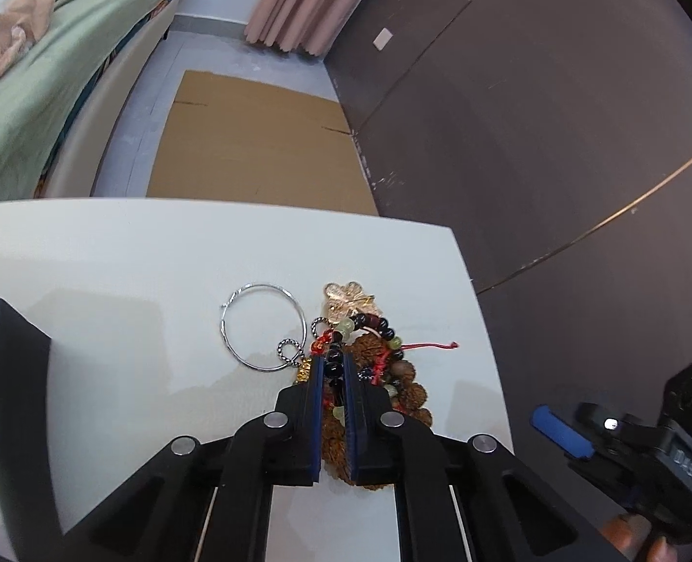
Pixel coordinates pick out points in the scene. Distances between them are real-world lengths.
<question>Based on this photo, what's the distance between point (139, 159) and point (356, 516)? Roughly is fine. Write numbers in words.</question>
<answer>eight hundred sixty-five millimetres</answer>
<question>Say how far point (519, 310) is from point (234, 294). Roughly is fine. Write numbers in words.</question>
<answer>five hundred ninety-seven millimetres</answer>
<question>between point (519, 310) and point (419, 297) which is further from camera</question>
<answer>point (519, 310)</answer>
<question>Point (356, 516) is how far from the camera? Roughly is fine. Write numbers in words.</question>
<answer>one hundred forty-two millimetres</answer>
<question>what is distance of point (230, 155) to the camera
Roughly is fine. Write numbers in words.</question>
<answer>seven hundred sixty-six millimetres</answer>
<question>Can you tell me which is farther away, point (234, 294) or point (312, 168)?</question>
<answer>point (312, 168)</answer>
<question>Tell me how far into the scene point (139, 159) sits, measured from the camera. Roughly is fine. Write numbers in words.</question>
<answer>six hundred eleven millimetres</answer>
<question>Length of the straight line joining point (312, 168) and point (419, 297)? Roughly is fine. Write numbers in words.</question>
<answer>seven hundred seventy-eight millimetres</answer>
